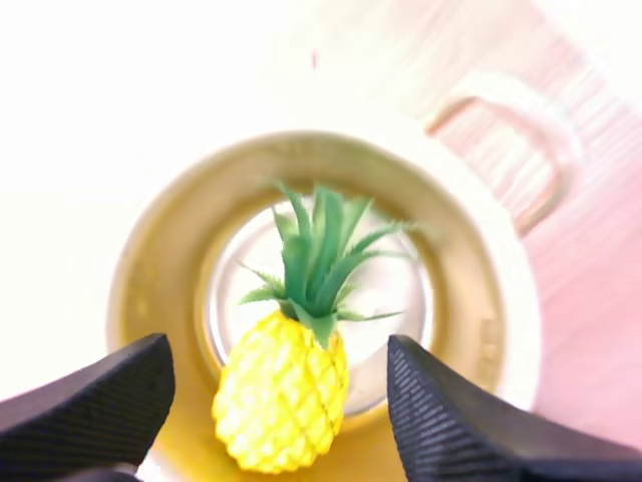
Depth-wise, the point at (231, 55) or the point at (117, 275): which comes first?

the point at (117, 275)

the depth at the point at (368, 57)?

~223 mm

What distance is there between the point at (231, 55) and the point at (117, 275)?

~148 mm

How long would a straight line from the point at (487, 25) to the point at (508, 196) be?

~99 mm

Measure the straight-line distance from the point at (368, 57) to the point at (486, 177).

~96 mm

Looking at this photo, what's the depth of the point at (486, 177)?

~214 mm

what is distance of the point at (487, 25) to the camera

~220 mm

